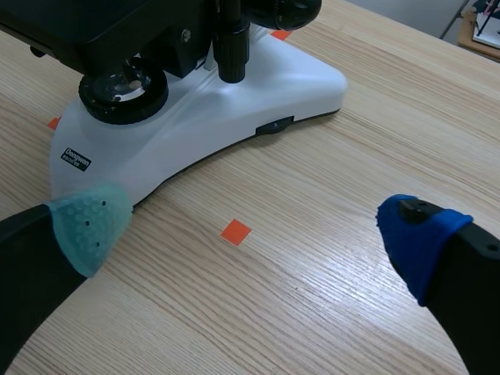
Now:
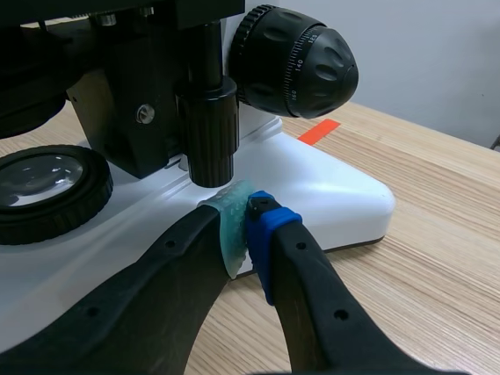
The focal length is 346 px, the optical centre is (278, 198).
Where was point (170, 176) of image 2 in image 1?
[201, 75]
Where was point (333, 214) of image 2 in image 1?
[305, 95]
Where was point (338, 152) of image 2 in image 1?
[308, 42]
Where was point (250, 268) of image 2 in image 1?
[254, 133]
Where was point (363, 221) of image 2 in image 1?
[325, 99]
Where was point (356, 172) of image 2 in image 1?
[321, 63]
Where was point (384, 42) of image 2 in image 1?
out of view
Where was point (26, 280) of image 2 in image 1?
[138, 144]
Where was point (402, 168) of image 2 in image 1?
[357, 54]
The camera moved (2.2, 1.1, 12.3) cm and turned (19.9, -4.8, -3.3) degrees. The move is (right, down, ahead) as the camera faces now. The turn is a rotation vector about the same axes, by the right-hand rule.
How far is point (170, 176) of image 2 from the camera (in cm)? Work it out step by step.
In image 1: (201, 75)
Lens distortion: small
Without the rotation = (201, 75) rotated by (-19.9, 4.8, 3.3) degrees = (238, 198)
Parallax in x = 238 - 170 = 68 px
Pixels from centre = 238 - 278 = -40 px
Depth = (focal length × move right - pixels from centre × move ahead) / parallax = (346 × 2.2 - (-40) × 12.3) / 68 = (761.2 - (-492)) / 68 = 1253.2 / 68 = 18.4 cm
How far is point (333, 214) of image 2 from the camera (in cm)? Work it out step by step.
In image 1: (305, 95)
Lens distortion: small
Without the rotation = (305, 95) rotated by (-19.9, 4.8, 3.3) degrees = (335, 220)
Parallax in y = 220 - 214 = 6 px, too small to triangulate
Depth by eye ≈ 22.3 cm
